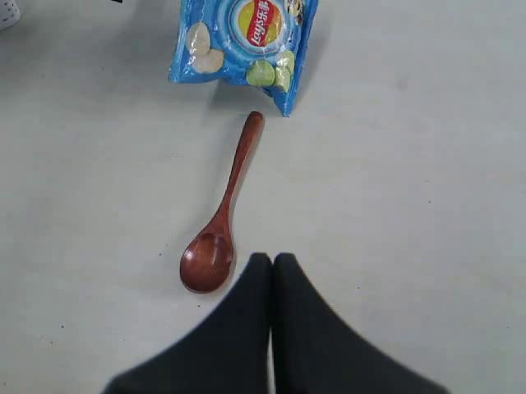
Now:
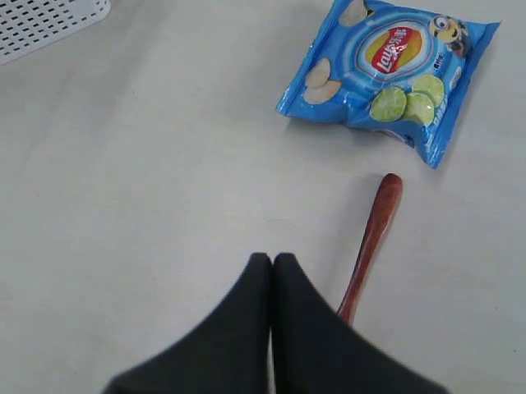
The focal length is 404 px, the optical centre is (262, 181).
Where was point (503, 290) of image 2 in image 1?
[337, 176]
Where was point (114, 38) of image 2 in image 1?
[24, 38]
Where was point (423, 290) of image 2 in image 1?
[282, 185]
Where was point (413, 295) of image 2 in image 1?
[275, 189]
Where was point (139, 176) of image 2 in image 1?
[50, 136]
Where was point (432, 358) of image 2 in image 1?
[291, 228]
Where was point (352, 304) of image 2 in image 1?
[231, 199]
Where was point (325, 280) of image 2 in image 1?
[209, 189]
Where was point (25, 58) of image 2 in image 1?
out of view
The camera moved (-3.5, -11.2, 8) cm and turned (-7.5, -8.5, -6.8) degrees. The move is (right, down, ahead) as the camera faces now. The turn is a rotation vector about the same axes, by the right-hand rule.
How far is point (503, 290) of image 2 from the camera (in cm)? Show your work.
Same point in image 1: (337, 176)
Lens distortion: small
Corrected for the turn = (337, 176) rotated by (7.5, 8.5, 6.8) degrees = (405, 135)
Disparity in y = 135 − 290 = -155 px
Pixels from centre = 135 − 181 = -46 px
Depth = (focal length × move down − pixels from centre × move ahead) / disparity = (404 × (-11.2) − (-46) × 8) / (-155) = (-4524.8 − (-368)) / (-155) = -4156.8 / (-155) = 26.8 cm
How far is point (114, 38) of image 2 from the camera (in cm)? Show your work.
Same point in image 1: (24, 38)
Lens distortion: small
Corrected for the turn = (24, 38) rotated by (7.5, 8.5, 6.8) degrees = (108, -36)
Disparity in y = -36 − 38 = -74 px
Pixels from centre = -36 − 181 = -217 px
Depth = (focal length × move down − pixels from centre × move ahead) / disparity = (404 × (-11.2) − (-217) × 8) / (-74) = (-4524.8 − (-1736)) / (-74) = -2788.8 / (-74) = 37.7 cm
